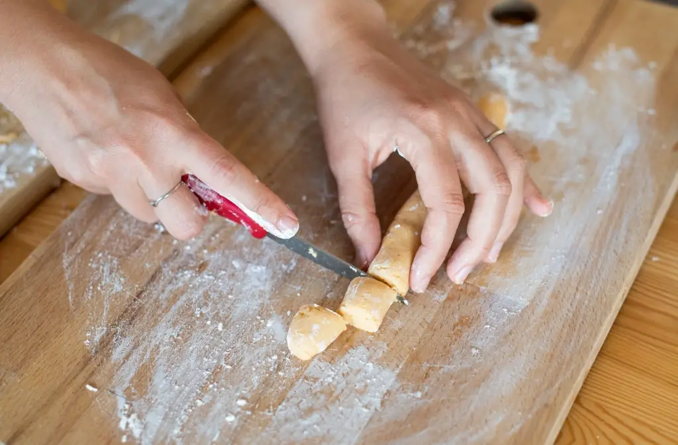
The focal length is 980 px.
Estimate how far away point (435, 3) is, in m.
0.654
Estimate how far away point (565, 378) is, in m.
0.472
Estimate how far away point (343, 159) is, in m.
0.517
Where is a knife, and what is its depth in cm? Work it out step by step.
Pixel: (260, 231)
Edges: (181, 178), (408, 305)
Apparent size = sqrt((408 - 181)**2 + (305 - 178)**2) = 260 px
Real size ~ 13.3 cm
Distance = focal length * real size / apparent size = 980 * 13.3 / 260 = 50.1 cm
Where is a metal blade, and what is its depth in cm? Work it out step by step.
Pixel: (325, 258)
Edges: (269, 233), (408, 302)
Apparent size = sqrt((408 - 269)**2 + (302 - 233)**2) = 155 px
Real size ~ 8.0 cm
Distance = focal length * real size / apparent size = 980 * 8.0 / 155 = 50.6 cm
